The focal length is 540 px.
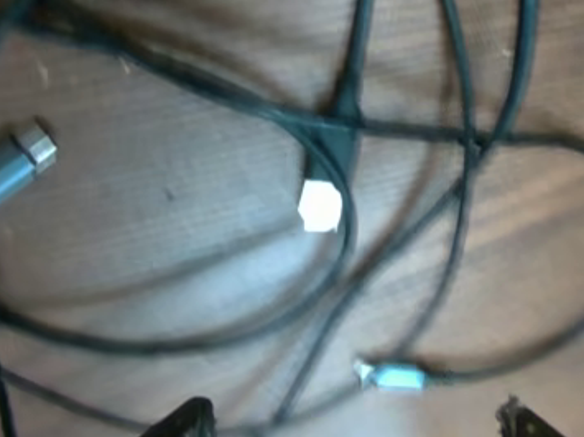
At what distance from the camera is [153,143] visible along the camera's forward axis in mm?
163

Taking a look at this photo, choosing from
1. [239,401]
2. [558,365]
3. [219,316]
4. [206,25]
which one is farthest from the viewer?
[558,365]

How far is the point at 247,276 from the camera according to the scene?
192 mm

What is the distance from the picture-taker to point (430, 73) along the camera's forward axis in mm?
162

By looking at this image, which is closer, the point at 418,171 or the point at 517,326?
the point at 418,171

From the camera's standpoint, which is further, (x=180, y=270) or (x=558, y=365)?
(x=558, y=365)

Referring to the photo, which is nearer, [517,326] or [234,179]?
[234,179]

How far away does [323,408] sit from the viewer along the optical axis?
0.761 ft

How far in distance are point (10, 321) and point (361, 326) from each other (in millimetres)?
122

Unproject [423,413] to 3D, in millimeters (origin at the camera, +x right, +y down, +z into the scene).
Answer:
(63, 93, 245)

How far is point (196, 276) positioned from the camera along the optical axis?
0.189 metres

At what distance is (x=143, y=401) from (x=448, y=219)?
137 mm

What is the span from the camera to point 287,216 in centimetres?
18.1

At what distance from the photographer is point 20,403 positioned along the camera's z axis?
0.206 meters

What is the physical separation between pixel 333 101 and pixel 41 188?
0.089 m

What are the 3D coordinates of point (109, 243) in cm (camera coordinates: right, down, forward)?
(-5.7, 0.8, 17.8)

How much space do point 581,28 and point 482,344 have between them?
0.440ft

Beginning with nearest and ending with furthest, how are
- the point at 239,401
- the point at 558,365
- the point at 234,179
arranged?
1. the point at 234,179
2. the point at 239,401
3. the point at 558,365

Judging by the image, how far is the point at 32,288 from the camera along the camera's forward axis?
18.3 centimetres

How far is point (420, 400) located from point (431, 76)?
0.494 ft

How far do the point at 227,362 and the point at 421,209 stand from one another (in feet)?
0.313

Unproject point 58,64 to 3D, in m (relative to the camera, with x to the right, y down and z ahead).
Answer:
(-0.060, -0.040, 0.150)

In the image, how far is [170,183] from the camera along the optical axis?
0.170 m
